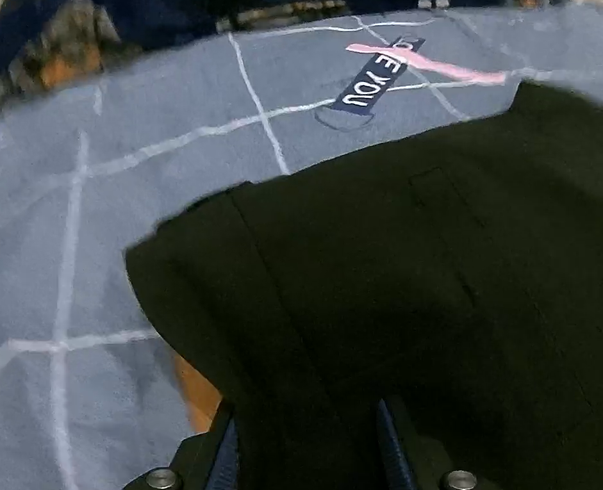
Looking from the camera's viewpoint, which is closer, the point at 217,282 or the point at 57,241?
the point at 217,282

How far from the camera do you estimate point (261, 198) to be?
15.1 cm

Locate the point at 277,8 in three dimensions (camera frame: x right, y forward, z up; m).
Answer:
(-0.023, 0.331, 0.230)

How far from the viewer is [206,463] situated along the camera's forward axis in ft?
0.26

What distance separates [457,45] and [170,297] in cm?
33.1

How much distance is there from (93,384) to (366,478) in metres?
0.11

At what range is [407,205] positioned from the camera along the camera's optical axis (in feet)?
0.49

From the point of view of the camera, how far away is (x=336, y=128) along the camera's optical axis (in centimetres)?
23.2

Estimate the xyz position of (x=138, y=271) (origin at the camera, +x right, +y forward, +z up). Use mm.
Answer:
(-58, 132, -8)

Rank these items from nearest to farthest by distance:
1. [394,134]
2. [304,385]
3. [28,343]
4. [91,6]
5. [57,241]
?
[304,385]
[28,343]
[57,241]
[394,134]
[91,6]

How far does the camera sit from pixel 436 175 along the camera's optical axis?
0.519 feet

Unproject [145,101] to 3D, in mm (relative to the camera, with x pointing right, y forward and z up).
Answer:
(-117, 270, 112)

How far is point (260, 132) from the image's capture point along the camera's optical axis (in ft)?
0.76

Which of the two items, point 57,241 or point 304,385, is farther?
point 57,241

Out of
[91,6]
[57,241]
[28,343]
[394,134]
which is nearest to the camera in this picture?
[28,343]

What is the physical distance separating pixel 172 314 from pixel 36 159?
0.21m

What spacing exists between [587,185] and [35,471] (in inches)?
11.50

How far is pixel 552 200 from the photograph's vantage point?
0.15 m

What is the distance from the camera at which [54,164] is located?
0.23 m

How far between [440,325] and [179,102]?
234mm

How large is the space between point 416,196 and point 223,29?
0.29 m

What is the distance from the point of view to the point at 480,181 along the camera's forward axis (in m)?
0.16
